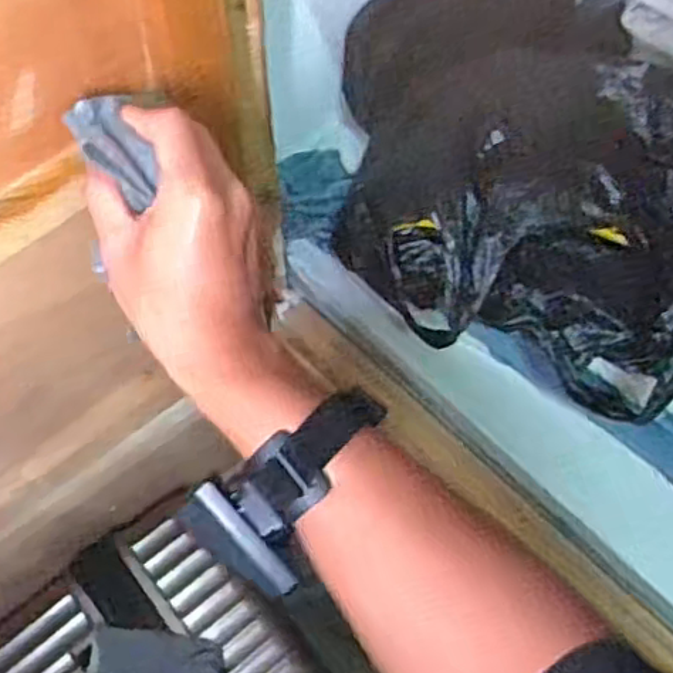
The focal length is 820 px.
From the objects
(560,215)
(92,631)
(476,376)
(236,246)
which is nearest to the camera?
(236,246)

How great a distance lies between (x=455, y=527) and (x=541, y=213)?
27.3 cm

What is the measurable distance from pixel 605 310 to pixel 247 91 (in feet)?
0.887

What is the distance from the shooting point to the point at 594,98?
22.30 inches

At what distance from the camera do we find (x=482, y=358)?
2.079 ft

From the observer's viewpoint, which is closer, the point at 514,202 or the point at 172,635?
the point at 514,202

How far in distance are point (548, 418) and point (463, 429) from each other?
2.52 inches

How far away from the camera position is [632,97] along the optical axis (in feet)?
1.834

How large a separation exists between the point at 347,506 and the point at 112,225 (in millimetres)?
172

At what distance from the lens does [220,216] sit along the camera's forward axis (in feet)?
1.218

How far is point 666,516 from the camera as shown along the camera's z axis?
596mm

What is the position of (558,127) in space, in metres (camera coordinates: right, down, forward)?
(0.148, -0.141, 0.569)

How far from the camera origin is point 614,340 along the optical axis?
0.550 m

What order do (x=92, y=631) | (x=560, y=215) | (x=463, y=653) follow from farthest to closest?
(x=92, y=631)
(x=560, y=215)
(x=463, y=653)

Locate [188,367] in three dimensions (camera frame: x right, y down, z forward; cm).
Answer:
(-7.0, 1.4, 38.4)

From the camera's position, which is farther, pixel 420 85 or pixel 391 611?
pixel 420 85

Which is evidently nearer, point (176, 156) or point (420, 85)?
point (176, 156)

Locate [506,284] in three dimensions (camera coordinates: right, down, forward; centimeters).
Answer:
(11.4, -3.5, 57.2)

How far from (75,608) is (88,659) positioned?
4.8cm

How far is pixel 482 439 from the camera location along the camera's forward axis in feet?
2.078

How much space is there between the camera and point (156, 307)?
38.0 cm

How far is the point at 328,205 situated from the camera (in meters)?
0.665
